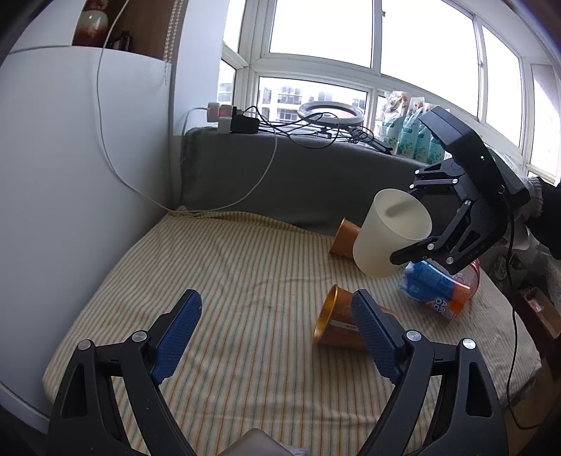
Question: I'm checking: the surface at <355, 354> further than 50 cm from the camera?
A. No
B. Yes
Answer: A

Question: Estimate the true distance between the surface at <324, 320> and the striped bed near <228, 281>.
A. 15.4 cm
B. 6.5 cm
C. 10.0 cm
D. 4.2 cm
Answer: A

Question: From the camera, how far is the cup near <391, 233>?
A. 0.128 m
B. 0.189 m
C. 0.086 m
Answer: B

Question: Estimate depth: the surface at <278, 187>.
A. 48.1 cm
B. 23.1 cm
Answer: A

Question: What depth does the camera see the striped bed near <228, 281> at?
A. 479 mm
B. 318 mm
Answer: B

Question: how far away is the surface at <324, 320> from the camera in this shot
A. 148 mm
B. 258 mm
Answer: B

